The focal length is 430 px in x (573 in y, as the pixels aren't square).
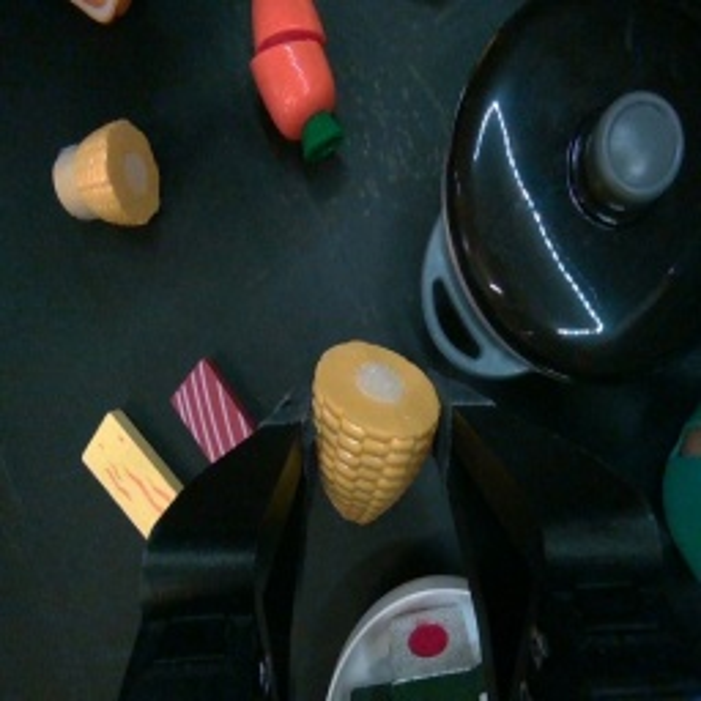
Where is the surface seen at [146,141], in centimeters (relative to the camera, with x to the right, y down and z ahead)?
(-10.8, -8.2, 22.4)

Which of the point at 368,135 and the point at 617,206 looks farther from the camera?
the point at 368,135

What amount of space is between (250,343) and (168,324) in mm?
47

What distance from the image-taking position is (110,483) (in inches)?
8.76

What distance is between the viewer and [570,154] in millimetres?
142

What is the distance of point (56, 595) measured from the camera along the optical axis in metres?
0.232

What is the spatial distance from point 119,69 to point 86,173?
67 millimetres

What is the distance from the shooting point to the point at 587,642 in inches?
2.64

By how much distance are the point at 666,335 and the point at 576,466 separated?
87 millimetres

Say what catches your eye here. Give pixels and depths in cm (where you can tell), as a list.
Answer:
- pot [590,187]: 13.8 cm
- corn [373,428]

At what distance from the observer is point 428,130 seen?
0.730 feet

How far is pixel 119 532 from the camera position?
0.230m

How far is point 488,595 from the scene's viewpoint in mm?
106

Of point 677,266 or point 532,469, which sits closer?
point 532,469

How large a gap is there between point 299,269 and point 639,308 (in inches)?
5.92

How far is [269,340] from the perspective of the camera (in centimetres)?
22.6

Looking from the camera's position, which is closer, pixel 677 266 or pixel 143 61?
pixel 677 266

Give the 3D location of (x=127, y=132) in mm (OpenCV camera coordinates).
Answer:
(-112, -81, 212)
